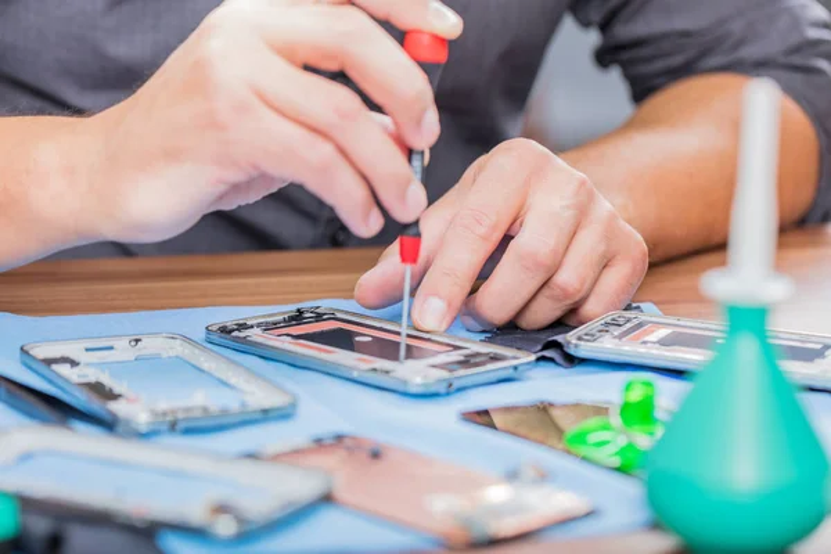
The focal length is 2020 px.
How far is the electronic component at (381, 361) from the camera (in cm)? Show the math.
Opposite edges: (206, 326), (533, 361)
Physical size parallel to the image plane ~ 16.0 cm
Size in pixels = sqrt((533 - 206)**2 + (361 - 326)**2) = 329 px
Distance from the camera = focal length * physical size / size in pixels = 2020 * 16.0 / 329 = 98.2 cm
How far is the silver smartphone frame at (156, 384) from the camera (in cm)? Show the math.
Opposite edges: (21, 348), (293, 409)
Physical size parallel to the image plane ~ 12.6 cm
Size in pixels = sqrt((293 - 21)**2 + (409 - 348)**2) = 279 px
Distance from the camera = focal length * physical size / size in pixels = 2020 * 12.6 / 279 = 91.2 cm
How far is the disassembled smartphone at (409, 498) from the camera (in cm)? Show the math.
Opposite edges: (264, 456), (544, 525)
Physical size parallel to the image plane ~ 11.1 cm
Size in pixels = sqrt((544 - 264)**2 + (525 - 456)**2) = 288 px
Distance from the camera = focal length * physical size / size in pixels = 2020 * 11.1 / 288 = 77.9 cm
